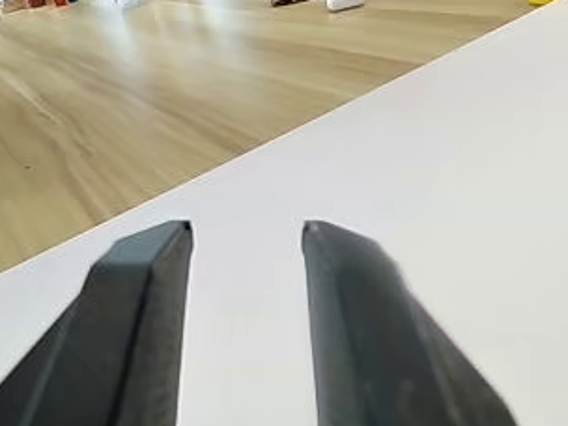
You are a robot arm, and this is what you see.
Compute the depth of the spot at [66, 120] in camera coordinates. approx. 56.1 centimetres
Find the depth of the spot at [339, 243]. approx. 8.4 centimetres
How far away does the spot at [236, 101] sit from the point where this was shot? approx. 51.9 centimetres
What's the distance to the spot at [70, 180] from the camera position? approx. 44.2 centimetres
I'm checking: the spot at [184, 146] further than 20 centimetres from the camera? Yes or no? yes
